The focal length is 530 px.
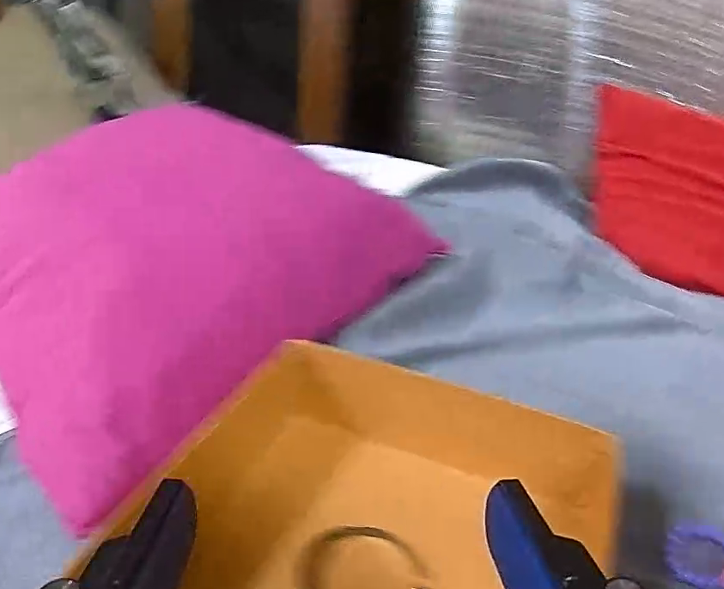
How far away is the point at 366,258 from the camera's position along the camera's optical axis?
42.7cm

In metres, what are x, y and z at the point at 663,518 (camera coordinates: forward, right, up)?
(0.278, 0.199, -0.139)

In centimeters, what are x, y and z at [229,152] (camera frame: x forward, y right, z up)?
(44.1, -11.4, 12.6)

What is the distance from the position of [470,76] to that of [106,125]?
2.462 ft

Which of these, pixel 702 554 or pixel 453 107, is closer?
pixel 702 554

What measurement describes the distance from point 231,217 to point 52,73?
581mm

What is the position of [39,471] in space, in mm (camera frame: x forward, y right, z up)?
(237, -176, -93)

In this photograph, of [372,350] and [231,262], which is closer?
[231,262]

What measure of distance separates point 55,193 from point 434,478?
0.346 metres

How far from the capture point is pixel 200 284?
12.67 inches

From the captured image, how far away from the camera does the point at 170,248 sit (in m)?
0.333

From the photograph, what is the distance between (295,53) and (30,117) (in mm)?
485

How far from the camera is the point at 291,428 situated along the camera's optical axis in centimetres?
33.0

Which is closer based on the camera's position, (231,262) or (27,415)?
(27,415)

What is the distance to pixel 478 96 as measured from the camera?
1.000 meters

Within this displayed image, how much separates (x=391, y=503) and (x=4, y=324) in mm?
266

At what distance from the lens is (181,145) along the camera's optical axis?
1.439ft

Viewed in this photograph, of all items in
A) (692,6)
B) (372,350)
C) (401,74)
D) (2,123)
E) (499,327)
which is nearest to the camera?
(372,350)

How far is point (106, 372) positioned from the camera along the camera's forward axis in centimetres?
26.3

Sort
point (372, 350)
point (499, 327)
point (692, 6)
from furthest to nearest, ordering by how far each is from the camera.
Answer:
1. point (692, 6)
2. point (499, 327)
3. point (372, 350)

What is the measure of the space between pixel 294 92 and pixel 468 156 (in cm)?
38.7

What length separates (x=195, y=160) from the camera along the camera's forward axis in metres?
0.420

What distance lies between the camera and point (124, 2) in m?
3.789
